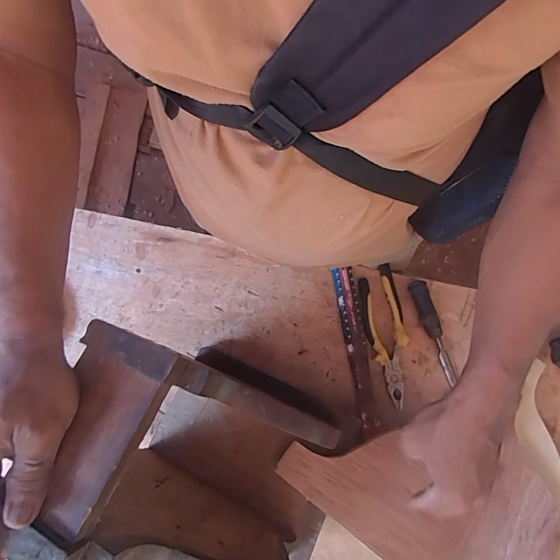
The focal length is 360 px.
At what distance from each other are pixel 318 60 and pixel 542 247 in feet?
0.819

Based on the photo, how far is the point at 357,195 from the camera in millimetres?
287

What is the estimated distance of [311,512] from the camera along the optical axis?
46.8 centimetres

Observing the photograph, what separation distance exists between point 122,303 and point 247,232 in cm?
34.9

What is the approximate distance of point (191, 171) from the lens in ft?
0.982

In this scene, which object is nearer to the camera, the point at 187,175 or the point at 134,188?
the point at 187,175

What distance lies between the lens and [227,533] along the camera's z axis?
36.9 centimetres

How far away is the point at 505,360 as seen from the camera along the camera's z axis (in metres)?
0.313

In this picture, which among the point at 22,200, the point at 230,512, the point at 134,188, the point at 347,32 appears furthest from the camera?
the point at 134,188

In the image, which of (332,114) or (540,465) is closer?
(332,114)

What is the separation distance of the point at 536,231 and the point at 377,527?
0.389m

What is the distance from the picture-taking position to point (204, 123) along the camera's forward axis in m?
0.259

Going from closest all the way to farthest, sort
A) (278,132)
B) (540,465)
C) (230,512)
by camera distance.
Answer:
1. (278,132)
2. (230,512)
3. (540,465)

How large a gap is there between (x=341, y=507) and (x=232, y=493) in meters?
0.139

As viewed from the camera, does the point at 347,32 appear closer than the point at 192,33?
Yes

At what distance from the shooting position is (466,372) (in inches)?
13.17

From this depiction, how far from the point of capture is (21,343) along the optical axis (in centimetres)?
25.3

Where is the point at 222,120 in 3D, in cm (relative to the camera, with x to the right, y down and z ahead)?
(-4.0, -11.1, 25.2)

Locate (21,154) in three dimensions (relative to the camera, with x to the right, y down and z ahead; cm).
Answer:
(-19.2, -9.3, 26.8)

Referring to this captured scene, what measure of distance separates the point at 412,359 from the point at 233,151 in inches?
17.52

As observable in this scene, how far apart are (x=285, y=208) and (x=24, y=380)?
0.726 ft

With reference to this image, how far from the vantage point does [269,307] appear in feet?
1.896

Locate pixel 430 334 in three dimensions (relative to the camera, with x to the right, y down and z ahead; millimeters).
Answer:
(230, 83, 558)
